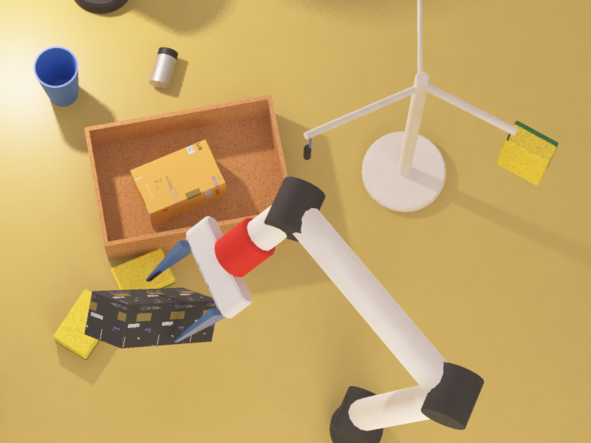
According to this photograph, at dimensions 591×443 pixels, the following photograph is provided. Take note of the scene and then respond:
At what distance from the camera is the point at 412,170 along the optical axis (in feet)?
9.693

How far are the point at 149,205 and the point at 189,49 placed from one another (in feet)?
1.006

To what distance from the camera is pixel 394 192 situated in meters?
2.943

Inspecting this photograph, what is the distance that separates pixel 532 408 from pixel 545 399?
25 mm

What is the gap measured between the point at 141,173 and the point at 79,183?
0.125 m

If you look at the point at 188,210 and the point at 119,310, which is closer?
the point at 119,310

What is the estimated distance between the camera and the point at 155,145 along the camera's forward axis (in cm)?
297.5

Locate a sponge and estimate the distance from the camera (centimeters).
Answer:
(140,270), 288.7 centimeters

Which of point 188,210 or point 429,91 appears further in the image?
point 188,210

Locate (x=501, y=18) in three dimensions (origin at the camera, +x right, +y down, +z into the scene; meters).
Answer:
(0.341, -0.337, 3.053)

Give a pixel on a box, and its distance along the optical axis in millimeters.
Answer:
[179, 182], 2887 millimeters

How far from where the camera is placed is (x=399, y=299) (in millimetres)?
2903

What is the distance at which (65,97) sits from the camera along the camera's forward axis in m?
2.947

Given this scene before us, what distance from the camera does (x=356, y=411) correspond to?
105.20 inches

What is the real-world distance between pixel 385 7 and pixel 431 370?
872mm

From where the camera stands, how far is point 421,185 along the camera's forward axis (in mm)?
2947

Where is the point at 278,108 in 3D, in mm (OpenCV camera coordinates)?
(-27, -185, 3000)

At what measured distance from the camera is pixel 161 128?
9.691 feet
